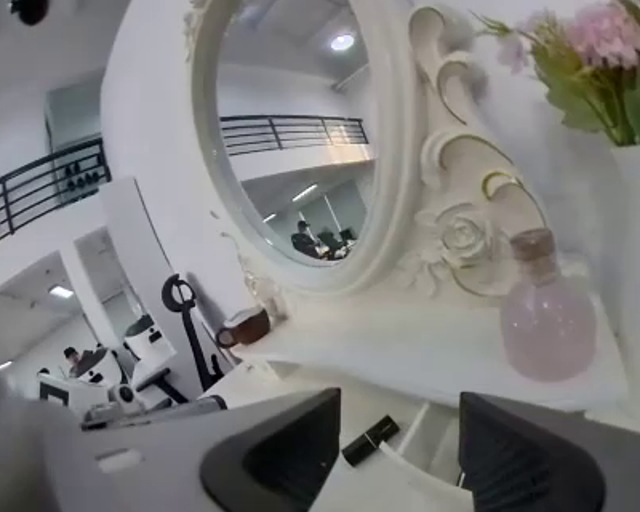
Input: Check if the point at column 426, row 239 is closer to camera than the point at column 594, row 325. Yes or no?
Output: no
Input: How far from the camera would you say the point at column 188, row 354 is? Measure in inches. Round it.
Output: 58 inches
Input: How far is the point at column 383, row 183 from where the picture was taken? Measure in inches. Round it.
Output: 10 inches
